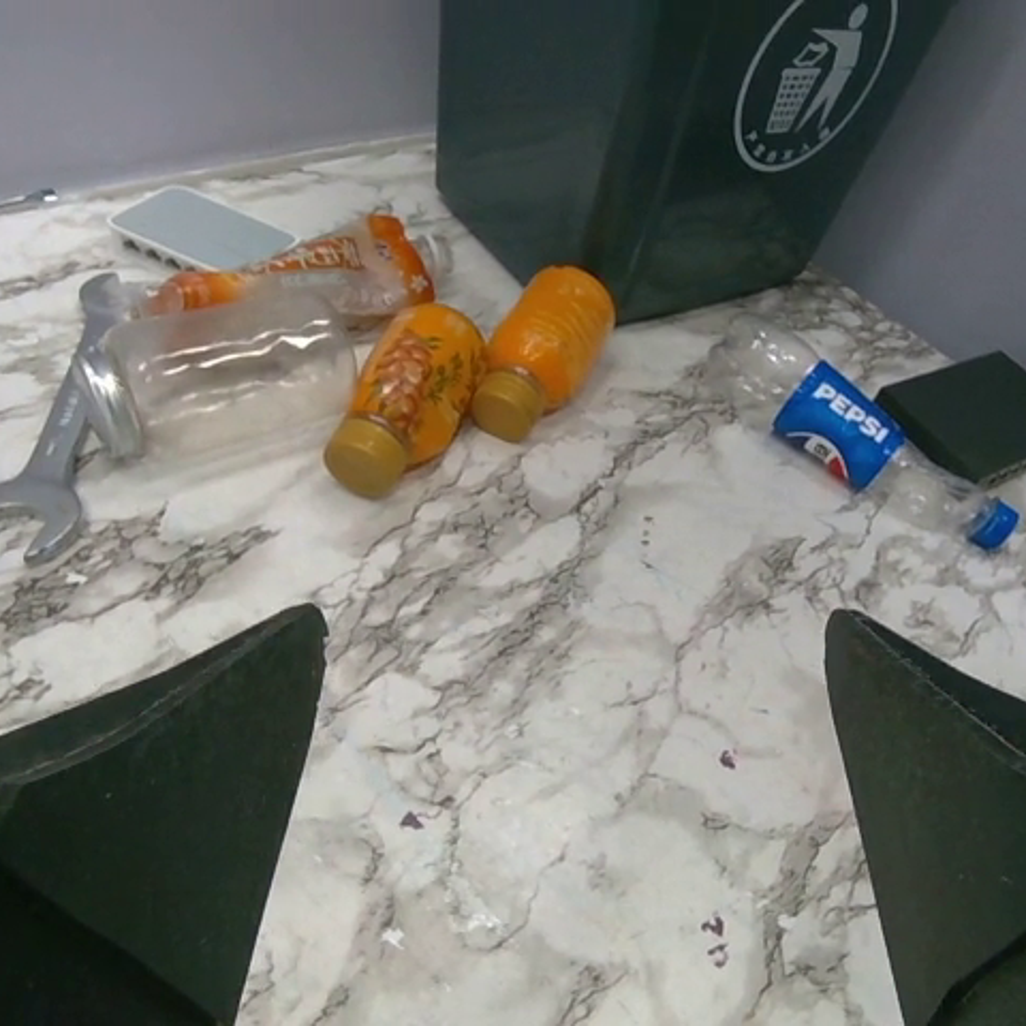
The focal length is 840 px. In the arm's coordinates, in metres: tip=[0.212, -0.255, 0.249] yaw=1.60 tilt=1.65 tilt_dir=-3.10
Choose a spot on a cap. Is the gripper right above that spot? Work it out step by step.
Cap: at (364, 454)
Where the gripper would land: (447, 999)
Error right in the picture ≈ -0.078 m
Error up in the picture ≈ 0.239 m
Picture right, in the arm's axes = (cos(yaw), sin(yaw)) = (cos(1.60), sin(1.60)) = (-0.029, 1.000)
Picture up, in the arm's axes = (-sin(yaw), cos(yaw)) = (-1.000, -0.029)
Move = error right × picture right + error up × picture up = -0.078 × (-0.029, 1.000) + 0.239 × (-1.000, -0.029) = (-0.237, -0.085) m
New position = tip + move = (0.212, -0.255) + (-0.237, -0.085) = (-0.025, -0.340) m
Length of the move = √((-0.237)² + (-0.085)²) = 0.252 m
Lined up (within 0.02 m)? 0.252 ≥ 0.02, so no
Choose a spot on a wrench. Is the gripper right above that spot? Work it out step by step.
Wrench: at (41, 492)
Where the gripper would land: (447, 999)
Error right in the picture ≈ -0.226 m
Error up in the picture ≈ 0.205 m
Picture right, in the arm's axes = (cos(yaw), sin(yaw)) = (cos(1.60), sin(1.60)) = (-0.029, 1.000)
Picture up, in the arm's axes = (-sin(yaw), cos(yaw)) = (-1.000, -0.029)
Move = error right × picture right + error up × picture up = -0.226 × (-0.029, 1.000) + 0.205 × (-1.000, -0.029) = (-0.198, -0.232) m
New position = tip + move = (0.212, -0.255) + (-0.198, -0.232) = (0.014, -0.487) m
Length of the move = √((-0.198)² + (-0.232)²) = 0.305 m
Lined up (within 0.02 m)? 0.305 ≥ 0.02, so no
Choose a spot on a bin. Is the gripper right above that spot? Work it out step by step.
Bin: at (674, 148)
Where the gripper would land: (447, 999)
Error right in the picture ≈ 0.064 m
Error up in the picture ≈ 0.425 m
Picture right, in the arm's axes = (cos(yaw), sin(yaw)) = (cos(1.60), sin(1.60)) = (-0.029, 1.000)
Picture up, in the arm's axes = (-sin(yaw), cos(yaw)) = (-1.000, -0.029)
Move = error right × picture right + error up × picture up = 0.064 × (-0.029, 1.000) + 0.425 × (-1.000, -0.029) = (-0.427, 0.052) m
New position = tip + move = (0.212, -0.255) + (-0.427, 0.052) = (-0.215, -0.203) m
Length of the move = √((-0.427)² + 0.052²) = 0.430 m
Lined up (within 0.02 m)? 0.430 ≥ 0.02, so no
